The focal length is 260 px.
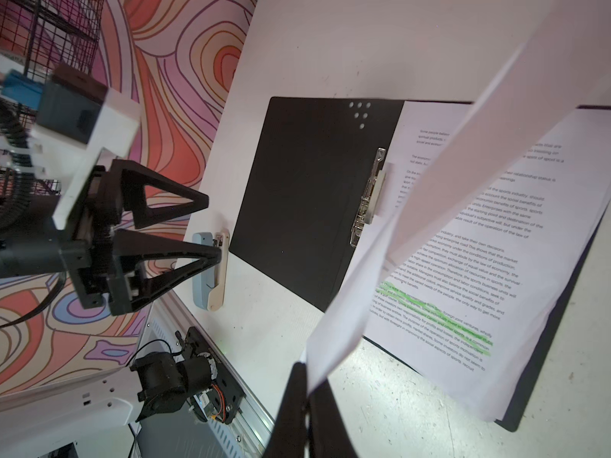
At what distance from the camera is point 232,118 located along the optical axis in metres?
0.585

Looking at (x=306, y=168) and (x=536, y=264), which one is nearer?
(x=536, y=264)

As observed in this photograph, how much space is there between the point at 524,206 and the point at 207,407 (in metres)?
0.595

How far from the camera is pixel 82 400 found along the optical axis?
348 mm

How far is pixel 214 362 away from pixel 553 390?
0.508 m

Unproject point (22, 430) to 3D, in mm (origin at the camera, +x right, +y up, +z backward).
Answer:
(-337, -225, -303)

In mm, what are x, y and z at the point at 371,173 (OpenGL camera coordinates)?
(94, 75, -367)

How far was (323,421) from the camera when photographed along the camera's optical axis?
0.065m

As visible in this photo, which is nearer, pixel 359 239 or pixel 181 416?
pixel 359 239

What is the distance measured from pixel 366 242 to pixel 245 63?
482mm

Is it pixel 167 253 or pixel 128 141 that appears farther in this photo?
pixel 167 253

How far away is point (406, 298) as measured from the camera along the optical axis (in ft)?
1.062

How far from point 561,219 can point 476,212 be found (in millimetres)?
69

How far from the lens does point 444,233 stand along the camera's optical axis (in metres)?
0.307

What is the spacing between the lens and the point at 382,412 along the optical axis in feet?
1.077

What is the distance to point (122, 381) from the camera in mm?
388

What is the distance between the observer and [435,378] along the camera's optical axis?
11.62 inches
